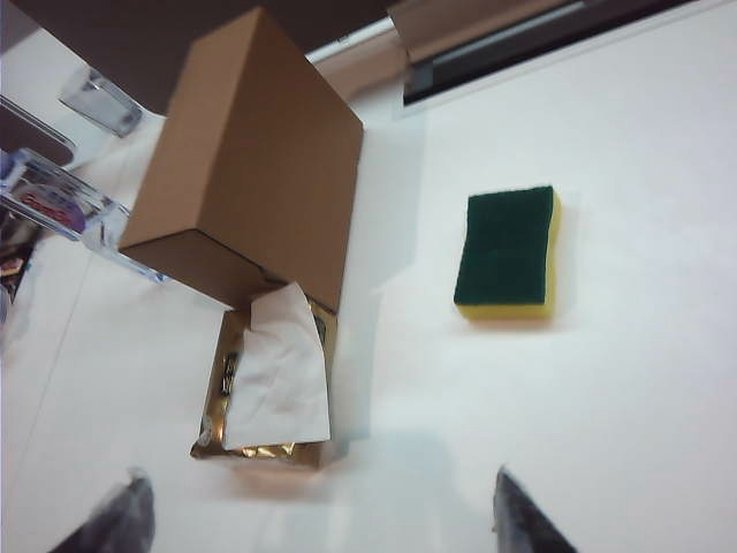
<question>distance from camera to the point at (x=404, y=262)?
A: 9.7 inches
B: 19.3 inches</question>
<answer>B</answer>
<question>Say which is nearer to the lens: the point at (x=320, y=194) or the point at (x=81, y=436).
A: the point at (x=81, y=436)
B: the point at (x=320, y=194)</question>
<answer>B</answer>
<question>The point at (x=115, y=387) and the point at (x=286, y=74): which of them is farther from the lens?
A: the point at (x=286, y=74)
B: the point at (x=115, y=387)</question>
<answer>B</answer>
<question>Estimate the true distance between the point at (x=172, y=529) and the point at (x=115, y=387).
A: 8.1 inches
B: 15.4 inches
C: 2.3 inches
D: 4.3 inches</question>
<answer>A</answer>
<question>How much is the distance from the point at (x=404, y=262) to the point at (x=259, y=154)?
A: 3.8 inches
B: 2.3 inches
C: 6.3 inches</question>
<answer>C</answer>
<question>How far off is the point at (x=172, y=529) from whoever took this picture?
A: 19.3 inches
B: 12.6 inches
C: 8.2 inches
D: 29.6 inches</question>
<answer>A</answer>
